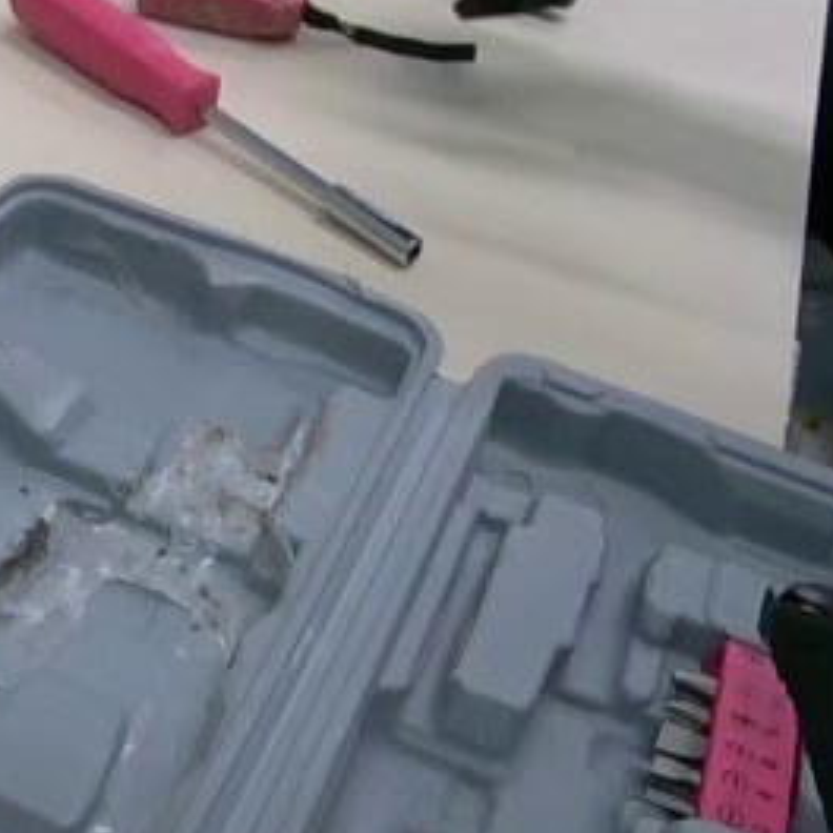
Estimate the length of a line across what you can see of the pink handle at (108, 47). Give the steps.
Real size ~ 2.4 cm
Endpoints: (88, 77), (132, 15)
Size in the image = sqrt((132 - 88)**2 + (77 - 15)**2) = 76 px
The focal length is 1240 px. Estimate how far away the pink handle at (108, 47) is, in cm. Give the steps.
Depth = focal length * real size / size in the image = 1240 * 2.4 / 76 = 39.2 cm
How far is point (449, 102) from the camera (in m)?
0.438
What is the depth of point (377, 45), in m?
0.457
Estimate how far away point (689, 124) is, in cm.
45.6
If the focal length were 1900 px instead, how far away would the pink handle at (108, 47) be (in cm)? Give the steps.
Depth = focal length * real size / size in the image = 1900 * 2.4 / 76 = 60.0 cm
